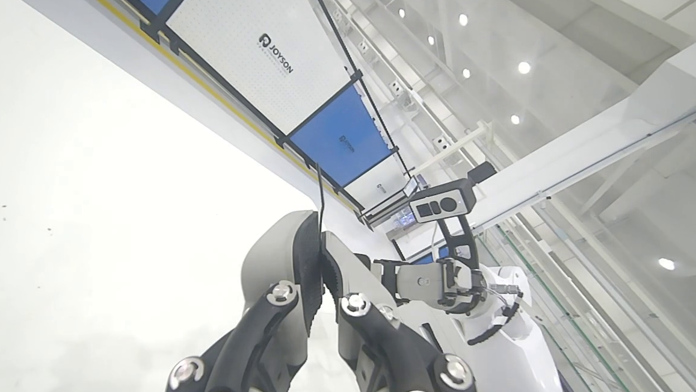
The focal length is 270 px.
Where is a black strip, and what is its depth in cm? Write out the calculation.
Location: (357, 76)
Endpoints: (290, 137), (361, 71)
Span in the image = sqrt((361 - 290)**2 + (137 - 71)**2) = 97 px
Actual span ~ 83.9 cm
Distance from the camera = focal length * actual span / span in the image = 270 * 83.9 / 97 = 233.5 cm
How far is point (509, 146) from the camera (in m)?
4.674
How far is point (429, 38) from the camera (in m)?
5.065
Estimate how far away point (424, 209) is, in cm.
32.3
